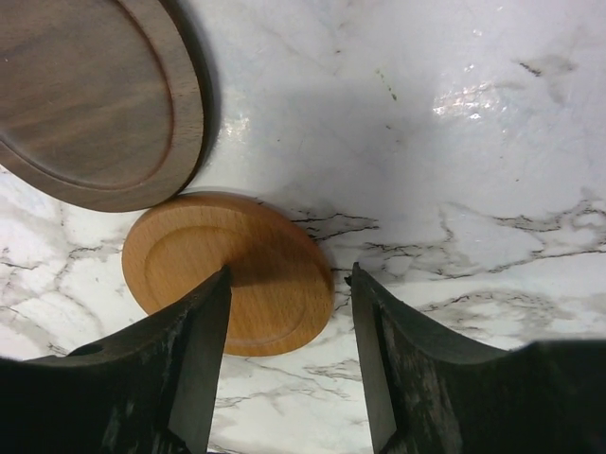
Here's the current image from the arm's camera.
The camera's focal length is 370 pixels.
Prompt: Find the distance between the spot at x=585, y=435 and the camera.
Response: 3.0 cm

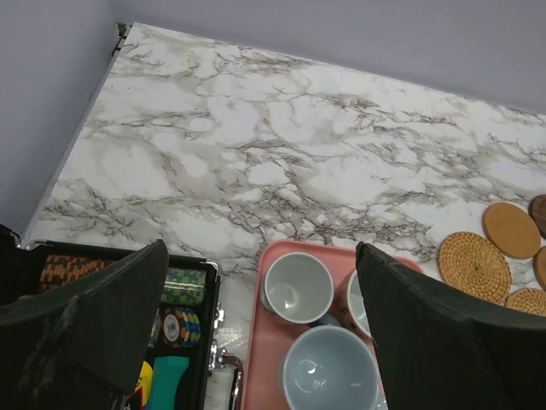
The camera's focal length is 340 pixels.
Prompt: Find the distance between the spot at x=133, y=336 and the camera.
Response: 11.5 cm

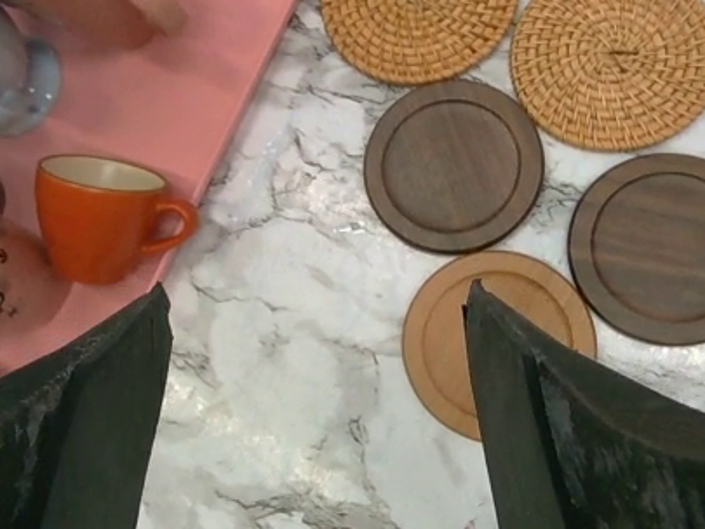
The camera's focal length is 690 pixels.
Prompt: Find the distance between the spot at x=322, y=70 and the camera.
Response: 37.0 cm

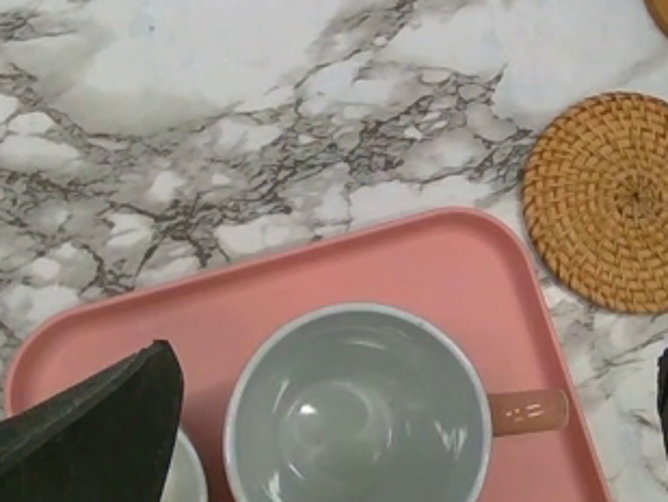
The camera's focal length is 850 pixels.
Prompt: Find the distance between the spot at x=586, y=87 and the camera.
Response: 40.2 cm

